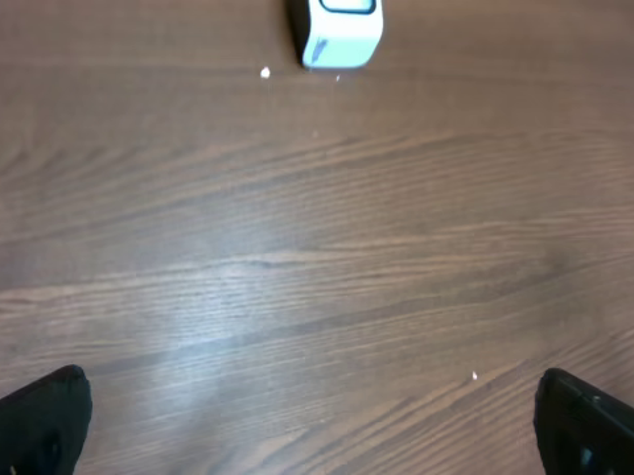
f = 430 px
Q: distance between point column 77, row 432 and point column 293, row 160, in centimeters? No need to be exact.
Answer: 39
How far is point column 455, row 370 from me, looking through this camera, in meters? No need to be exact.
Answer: 0.45
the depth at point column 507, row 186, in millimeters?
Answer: 561
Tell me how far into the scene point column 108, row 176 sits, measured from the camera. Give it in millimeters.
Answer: 387
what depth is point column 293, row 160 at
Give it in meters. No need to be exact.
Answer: 0.46
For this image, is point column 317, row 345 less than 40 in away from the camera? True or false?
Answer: True.
